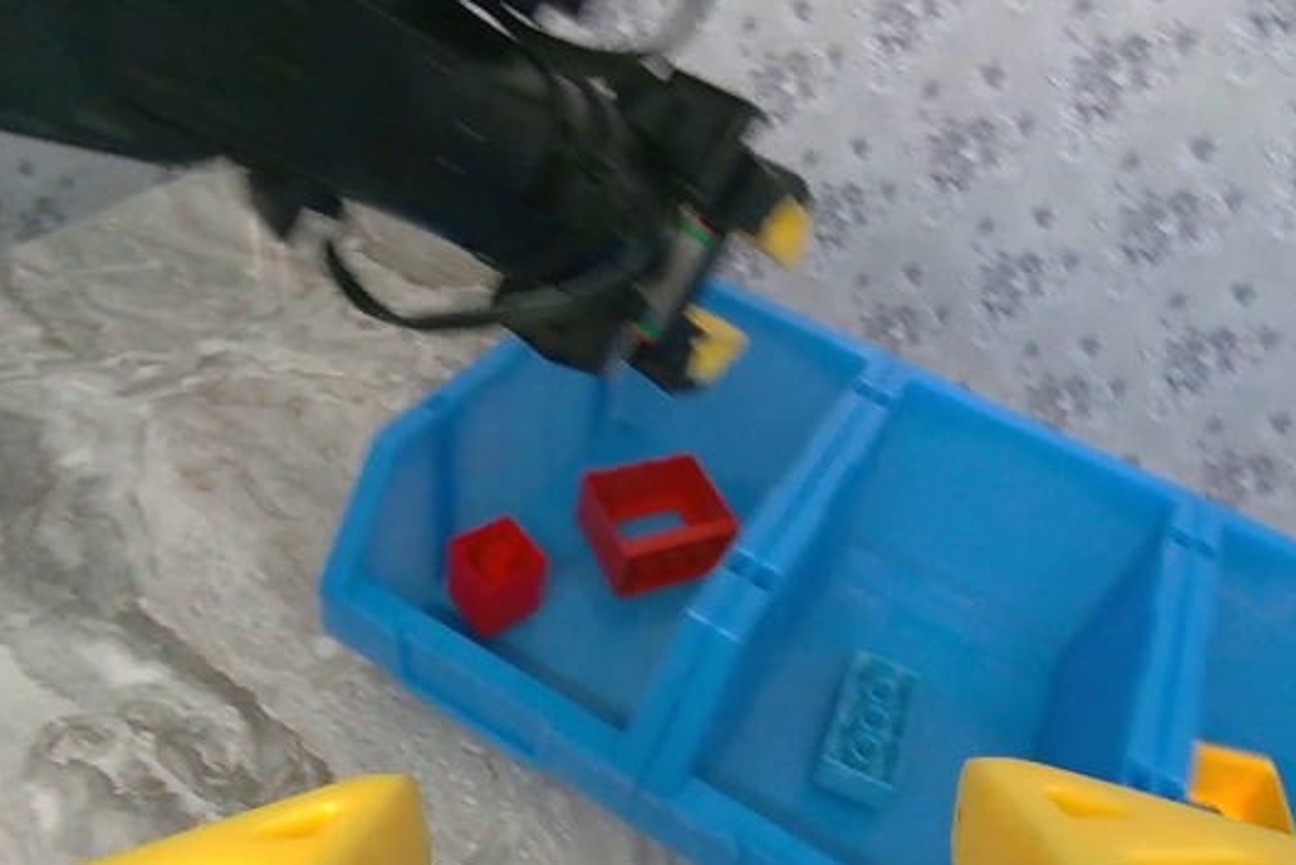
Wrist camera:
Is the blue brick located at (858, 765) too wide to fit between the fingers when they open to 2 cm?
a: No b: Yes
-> b
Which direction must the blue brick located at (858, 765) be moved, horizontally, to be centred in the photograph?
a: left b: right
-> a
